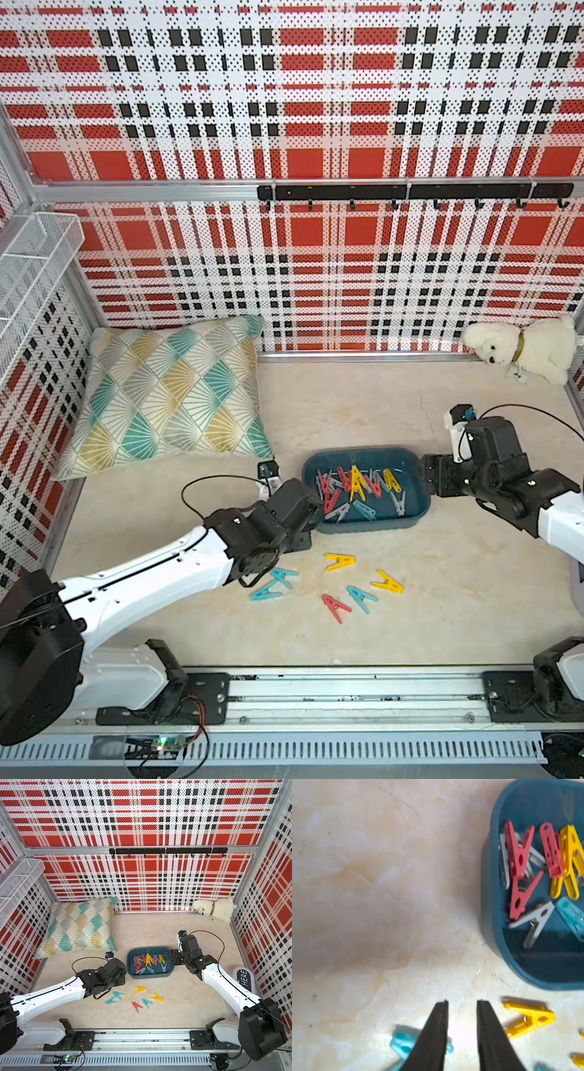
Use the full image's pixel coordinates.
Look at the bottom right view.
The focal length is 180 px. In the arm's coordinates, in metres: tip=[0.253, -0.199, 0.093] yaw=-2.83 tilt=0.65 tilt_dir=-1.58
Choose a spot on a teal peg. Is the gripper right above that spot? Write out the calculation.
Teal peg: pixel (401, 1042)
Where the gripper would land: (441, 976)
Offset right in the picture ≈ -0.034 m
Offset up in the picture ≈ -0.048 m
Picture right, in the arm's axes = (cos(yaw), sin(yaw)) = (cos(-2.83), sin(-2.83)) = (-0.952, -0.307)
Picture up, in the arm's axes = (-sin(yaw), cos(yaw)) = (0.307, -0.952)
Move = offset right × picture right + offset up × picture up = -0.034 × (-0.952, -0.307) + (-0.048) × (0.307, -0.952) = (0.018, 0.056) m
Target = tip + move = (0.253, -0.199) + (0.018, 0.056) = (0.271, -0.143) m
Length of the move = √(0.018² + 0.056²) = 0.059 m
Lined up (within 0.02 m)? 0.059 ≥ 0.02, so no
